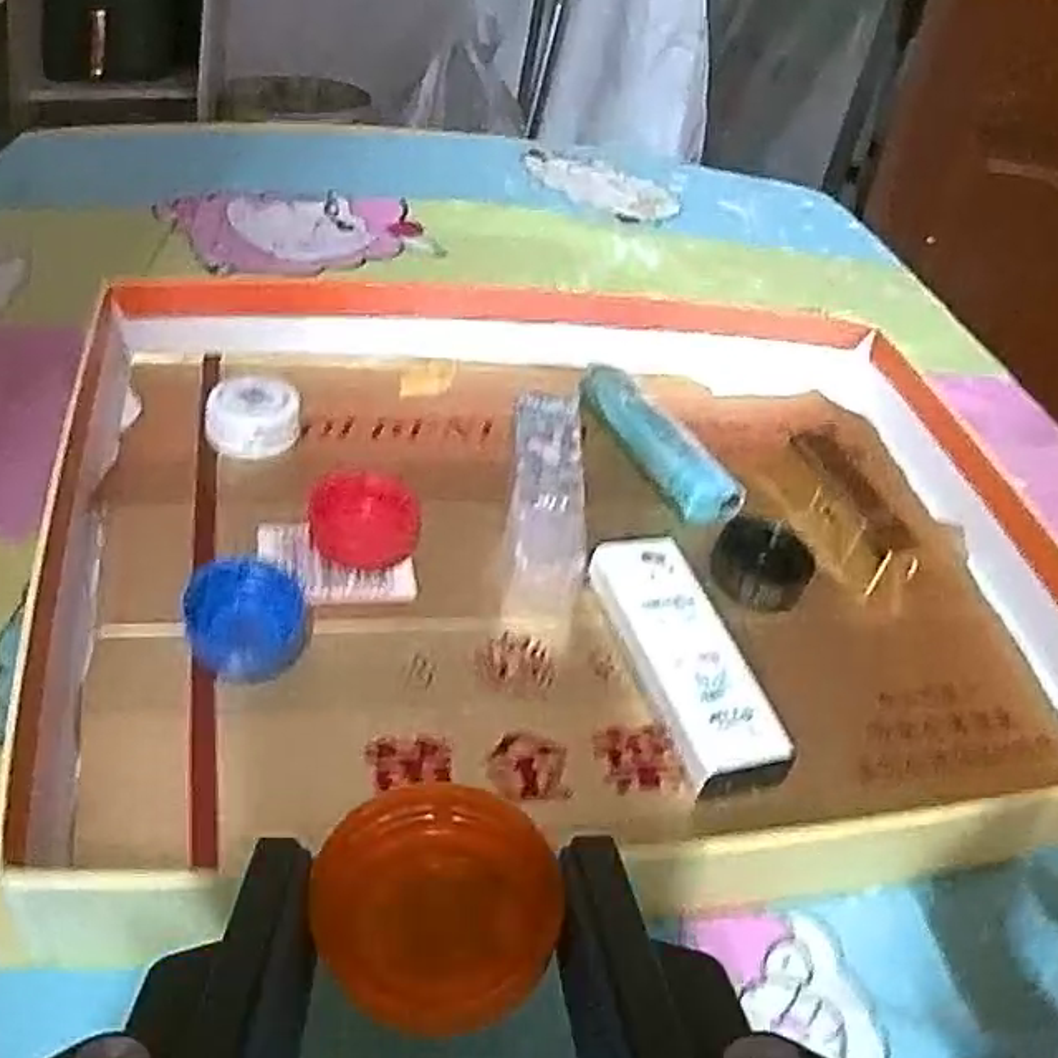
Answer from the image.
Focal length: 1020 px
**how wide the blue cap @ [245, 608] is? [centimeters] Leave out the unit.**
3.0

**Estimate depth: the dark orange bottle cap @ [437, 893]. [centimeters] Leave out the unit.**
11.4

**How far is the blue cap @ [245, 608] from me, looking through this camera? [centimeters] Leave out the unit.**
24.2

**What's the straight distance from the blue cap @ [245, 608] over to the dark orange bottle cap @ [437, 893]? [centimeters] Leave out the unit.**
14.0

